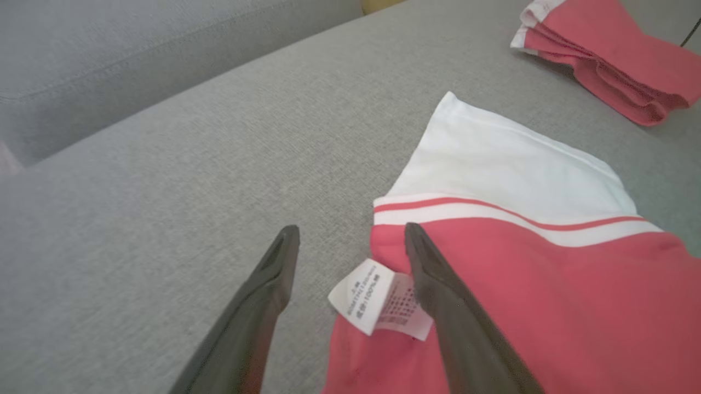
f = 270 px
* **the spot at (346,48) range from camera:** 261 millimeters.
* **the spot at (350,198) depth (from camera):** 160 millimeters.
* **farther-by the spot at (243,119) vs the spot at (236,333):** 133 millimeters.
* **the spot at (145,244)-the spot at (78,80) closer to camera:** The spot at (145,244).
* **distance from camera to the spot at (492,87):** 235 millimeters.
* **range the spot at (78,80) to the spot at (492,87):** 438 millimeters.
